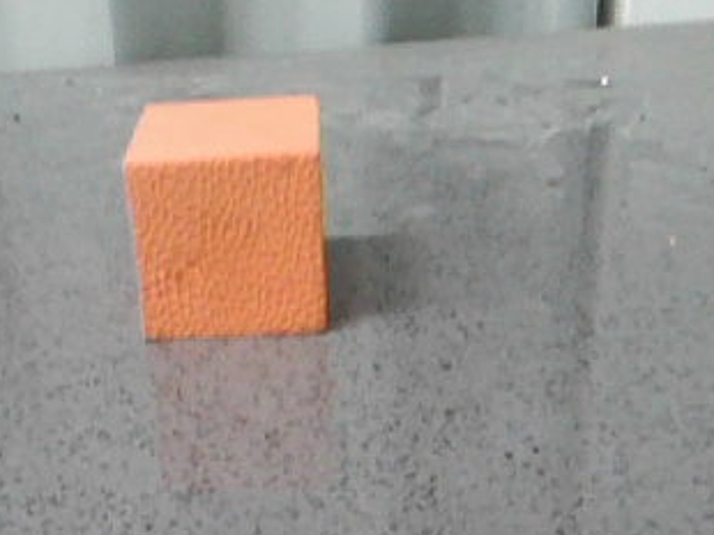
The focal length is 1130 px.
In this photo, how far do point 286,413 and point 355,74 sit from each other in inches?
14.86

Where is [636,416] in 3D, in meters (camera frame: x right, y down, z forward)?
(0.074, 0.040, 0.312)

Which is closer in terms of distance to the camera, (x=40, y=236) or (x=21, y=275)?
(x=21, y=275)

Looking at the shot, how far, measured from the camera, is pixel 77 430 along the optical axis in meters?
0.307

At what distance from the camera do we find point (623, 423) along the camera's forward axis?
0.309 m

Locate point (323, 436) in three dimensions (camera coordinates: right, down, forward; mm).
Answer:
(-9, 46, 303)

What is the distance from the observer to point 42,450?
0.978 feet

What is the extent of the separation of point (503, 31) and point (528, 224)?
312 mm

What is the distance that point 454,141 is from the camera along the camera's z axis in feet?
1.773

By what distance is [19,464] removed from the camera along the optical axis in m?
0.291

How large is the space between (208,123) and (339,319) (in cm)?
7.6

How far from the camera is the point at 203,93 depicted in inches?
24.96

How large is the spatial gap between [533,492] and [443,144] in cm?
28.1

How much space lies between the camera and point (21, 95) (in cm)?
64.2

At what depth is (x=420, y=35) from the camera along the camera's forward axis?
72.0 centimetres

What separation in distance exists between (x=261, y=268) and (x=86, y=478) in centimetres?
9.3

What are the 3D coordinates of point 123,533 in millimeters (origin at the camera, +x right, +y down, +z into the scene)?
(-56, 63, 264)

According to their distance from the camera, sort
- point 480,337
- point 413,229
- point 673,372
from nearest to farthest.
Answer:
1. point 673,372
2. point 480,337
3. point 413,229

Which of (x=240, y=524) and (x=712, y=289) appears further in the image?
(x=712, y=289)

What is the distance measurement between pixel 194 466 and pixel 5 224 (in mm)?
206

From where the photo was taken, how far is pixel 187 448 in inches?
11.73

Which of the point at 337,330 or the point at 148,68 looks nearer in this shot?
the point at 337,330

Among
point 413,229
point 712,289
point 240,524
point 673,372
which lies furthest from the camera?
point 413,229
